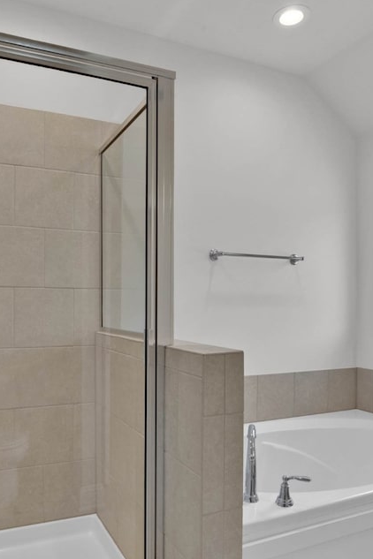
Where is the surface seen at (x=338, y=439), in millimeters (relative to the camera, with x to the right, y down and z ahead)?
(856, 905, 2681)

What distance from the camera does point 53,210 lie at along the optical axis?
73.4 inches

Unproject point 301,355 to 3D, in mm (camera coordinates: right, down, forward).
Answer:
(694, 463, 2875)

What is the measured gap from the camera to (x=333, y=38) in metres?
2.56

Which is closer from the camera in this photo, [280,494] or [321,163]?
[280,494]

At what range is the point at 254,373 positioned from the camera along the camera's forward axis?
107 inches

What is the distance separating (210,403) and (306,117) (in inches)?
85.1

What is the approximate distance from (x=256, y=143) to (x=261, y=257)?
66 cm

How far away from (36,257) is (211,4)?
4.87ft

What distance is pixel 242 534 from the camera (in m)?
1.48

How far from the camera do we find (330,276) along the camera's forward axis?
3009 mm

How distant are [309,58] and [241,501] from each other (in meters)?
2.40

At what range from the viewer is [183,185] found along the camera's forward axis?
252 centimetres

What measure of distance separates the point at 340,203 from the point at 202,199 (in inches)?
40.1

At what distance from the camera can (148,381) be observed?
65.2 inches

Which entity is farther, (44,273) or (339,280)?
(339,280)

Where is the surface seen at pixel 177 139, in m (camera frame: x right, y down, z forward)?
(-0.05, -0.75, 2.51)

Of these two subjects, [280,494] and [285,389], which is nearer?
[280,494]

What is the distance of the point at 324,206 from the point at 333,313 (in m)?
0.67

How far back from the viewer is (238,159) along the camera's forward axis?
8.82ft

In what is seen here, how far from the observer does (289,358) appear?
2.83 metres
